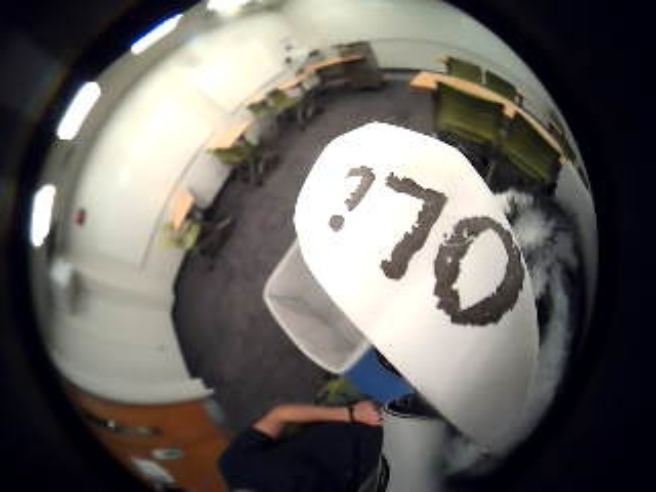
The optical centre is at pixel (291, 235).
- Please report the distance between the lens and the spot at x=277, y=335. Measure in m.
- 1.25 meters
